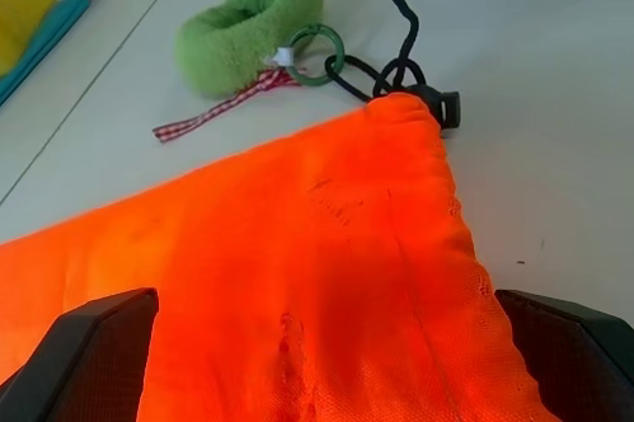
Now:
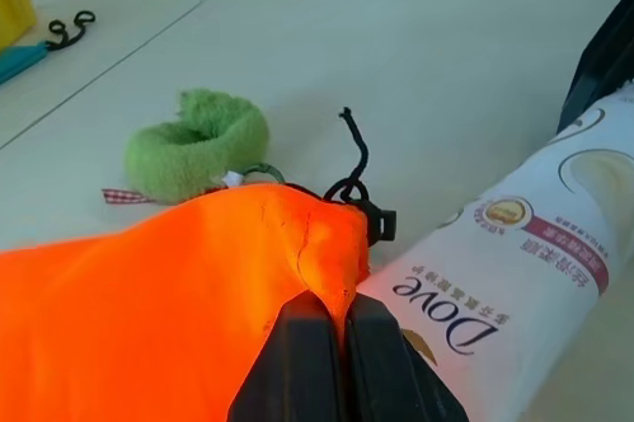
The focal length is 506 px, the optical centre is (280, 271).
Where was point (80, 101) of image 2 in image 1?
[135, 45]
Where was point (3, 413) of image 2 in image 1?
out of view
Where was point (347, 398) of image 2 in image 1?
on the gripper
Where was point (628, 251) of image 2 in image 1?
out of view
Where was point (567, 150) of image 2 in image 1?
out of view
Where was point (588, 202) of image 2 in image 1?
out of view
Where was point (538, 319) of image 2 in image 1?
out of view
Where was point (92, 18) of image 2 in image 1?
out of view
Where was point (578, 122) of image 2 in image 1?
out of view
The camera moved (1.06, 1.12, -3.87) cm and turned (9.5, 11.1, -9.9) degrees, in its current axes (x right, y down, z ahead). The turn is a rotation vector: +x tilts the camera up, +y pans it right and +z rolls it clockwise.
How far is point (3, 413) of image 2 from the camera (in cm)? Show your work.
Match in image 1: out of view, so can't triangulate
Depth by eye ≈ 12.8 cm
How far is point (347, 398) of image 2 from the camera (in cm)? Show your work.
Match in image 1: it moves with the camera, so can't triangulate
Depth by eye ≈ 6.9 cm
